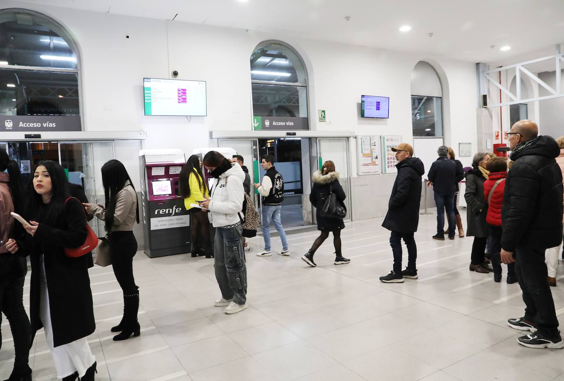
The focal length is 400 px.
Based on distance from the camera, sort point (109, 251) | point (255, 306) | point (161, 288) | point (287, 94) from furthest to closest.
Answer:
point (287, 94) > point (161, 288) > point (255, 306) > point (109, 251)

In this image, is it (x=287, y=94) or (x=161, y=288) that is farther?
(x=287, y=94)

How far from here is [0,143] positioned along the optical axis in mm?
5773

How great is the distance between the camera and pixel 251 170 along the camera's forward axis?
25.2ft

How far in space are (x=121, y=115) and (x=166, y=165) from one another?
4.38 feet

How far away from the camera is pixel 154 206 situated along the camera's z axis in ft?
19.2

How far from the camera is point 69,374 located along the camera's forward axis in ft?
7.38

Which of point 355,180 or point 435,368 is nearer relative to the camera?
point 435,368

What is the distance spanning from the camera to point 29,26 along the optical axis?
613 cm

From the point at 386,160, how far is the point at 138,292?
747cm

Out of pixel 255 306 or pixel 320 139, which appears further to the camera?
pixel 320 139

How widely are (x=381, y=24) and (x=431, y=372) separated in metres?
6.89

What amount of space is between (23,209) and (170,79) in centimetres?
479

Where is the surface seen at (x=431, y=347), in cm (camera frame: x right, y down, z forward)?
(103, 109, 273)

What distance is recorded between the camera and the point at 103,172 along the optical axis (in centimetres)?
291

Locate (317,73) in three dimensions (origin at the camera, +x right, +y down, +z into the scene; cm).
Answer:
(76, -250, 842)

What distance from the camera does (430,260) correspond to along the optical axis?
517 cm

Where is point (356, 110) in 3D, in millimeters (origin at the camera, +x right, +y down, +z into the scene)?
(1696, -1817, 8953)

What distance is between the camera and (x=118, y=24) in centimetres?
645

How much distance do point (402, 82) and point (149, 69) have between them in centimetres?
605

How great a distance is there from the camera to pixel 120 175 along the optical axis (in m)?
2.93

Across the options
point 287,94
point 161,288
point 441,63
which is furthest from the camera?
point 441,63

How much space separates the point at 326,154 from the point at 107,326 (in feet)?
20.0
